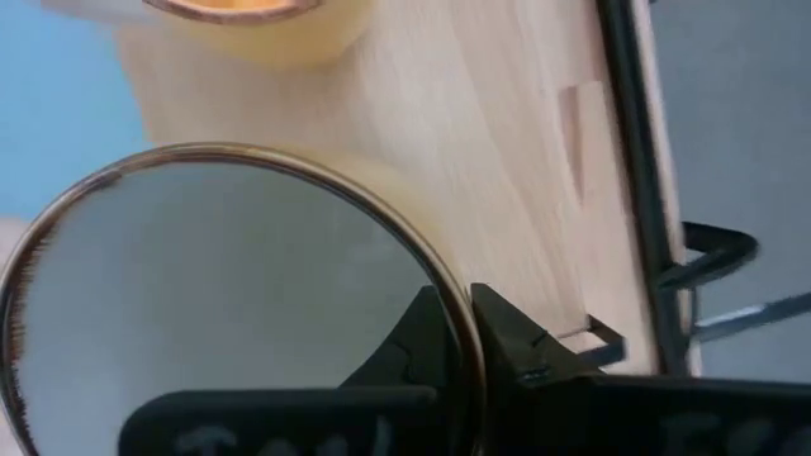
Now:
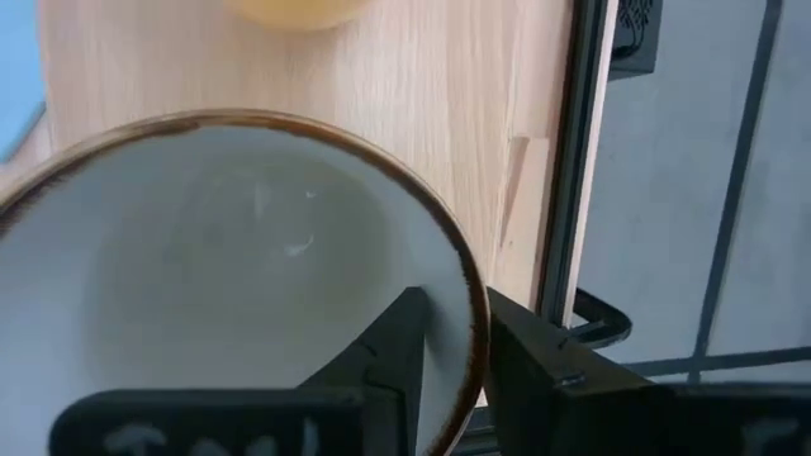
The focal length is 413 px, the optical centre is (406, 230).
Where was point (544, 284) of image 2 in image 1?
[641, 225]
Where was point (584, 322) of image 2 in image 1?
[701, 254]
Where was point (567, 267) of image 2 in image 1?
[661, 202]
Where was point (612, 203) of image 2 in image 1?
[713, 123]
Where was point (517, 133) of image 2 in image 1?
[561, 85]
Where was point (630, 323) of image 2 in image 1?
[755, 244]
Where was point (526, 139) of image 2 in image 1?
[574, 88]
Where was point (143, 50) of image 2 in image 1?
[212, 122]
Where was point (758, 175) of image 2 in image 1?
out of view
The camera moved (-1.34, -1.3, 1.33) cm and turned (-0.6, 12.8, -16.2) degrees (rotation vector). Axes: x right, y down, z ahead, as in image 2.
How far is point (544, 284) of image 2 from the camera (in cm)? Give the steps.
Match in image 1: (641, 225)
Lens distortion: small
Corrected for the turn = (641, 225) rotated by (0.6, -12.8, 16.2) degrees = (526, 269)
Shift in x = 526 − 544 = -18 px
Pixels from centre = 526 − 406 = 120 px
Depth = (focal length × move right − pixels from centre × move ahead) ÷ shift = (413 × (-1.34) − 120 × 1.33) ÷ (-18) = (-553.42 − 159.6) ÷ (-18) = -713.02 ÷ (-18) = 39.6 cm
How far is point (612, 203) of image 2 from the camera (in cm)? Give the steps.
Match in image 1: (713, 123)
Lens distortion: small
Corrected for the turn = (713, 123) rotated by (0.6, -12.8, 16.2) degrees = (605, 199)
Shift in x = 605 − 612 = -7 px, too small to triangulate
Depth ≈ 141.1 cm
